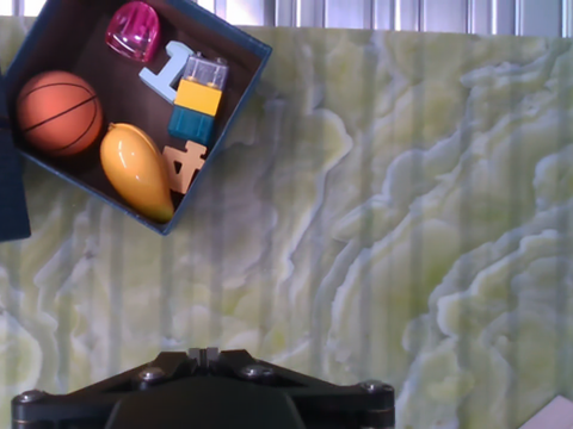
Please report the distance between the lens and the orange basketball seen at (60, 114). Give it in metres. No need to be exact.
Depth: 0.37 m.

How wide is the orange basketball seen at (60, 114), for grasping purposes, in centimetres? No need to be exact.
Somewhere near 6 cm.

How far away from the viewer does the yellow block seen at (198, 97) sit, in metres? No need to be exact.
0.40 m, roughly.

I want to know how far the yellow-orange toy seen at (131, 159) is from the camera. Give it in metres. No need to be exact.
0.39 m from the camera.

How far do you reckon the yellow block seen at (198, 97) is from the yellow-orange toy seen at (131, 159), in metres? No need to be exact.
That's roughly 0.07 m.

